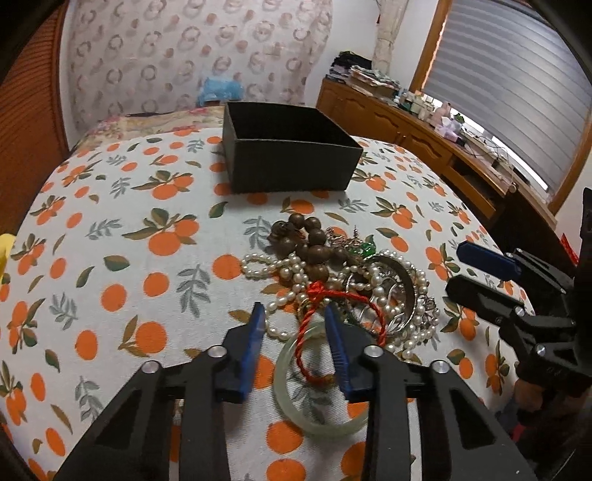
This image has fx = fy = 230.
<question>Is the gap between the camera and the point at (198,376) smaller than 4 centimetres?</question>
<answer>No.</answer>
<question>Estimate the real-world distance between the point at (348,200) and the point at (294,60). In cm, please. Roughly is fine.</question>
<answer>209 centimetres.</answer>
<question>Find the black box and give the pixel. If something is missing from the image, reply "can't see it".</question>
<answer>(289,163)</answer>
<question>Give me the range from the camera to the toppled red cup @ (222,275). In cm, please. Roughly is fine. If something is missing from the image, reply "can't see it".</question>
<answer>can't see it</answer>
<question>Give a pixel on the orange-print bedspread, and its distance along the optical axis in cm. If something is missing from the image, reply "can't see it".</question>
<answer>(130,229), 15 centimetres</answer>
